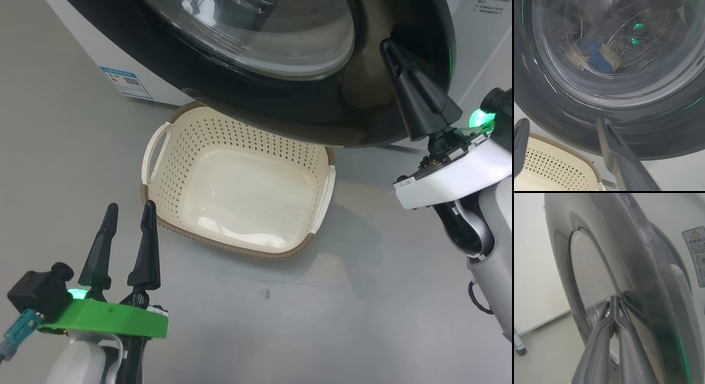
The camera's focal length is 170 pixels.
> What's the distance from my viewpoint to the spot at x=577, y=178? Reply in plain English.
The z-distance from the camera to the spot at x=577, y=178 is 45.4 cm.
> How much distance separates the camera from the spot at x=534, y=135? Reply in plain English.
The range from the camera to the spot at x=534, y=135 is 41.2 cm.
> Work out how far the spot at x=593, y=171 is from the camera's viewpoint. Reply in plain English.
In camera coordinates, the spot at x=593, y=171 has a depth of 43.2 cm.
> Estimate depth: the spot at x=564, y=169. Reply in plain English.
The estimated depth of the spot at x=564, y=169 from the camera is 45.3 cm.
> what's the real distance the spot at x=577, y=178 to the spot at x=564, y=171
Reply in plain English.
The real-world distance between the spot at x=577, y=178 and the spot at x=564, y=171 is approximately 3.9 cm.
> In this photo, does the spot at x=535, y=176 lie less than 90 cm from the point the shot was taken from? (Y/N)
Y.
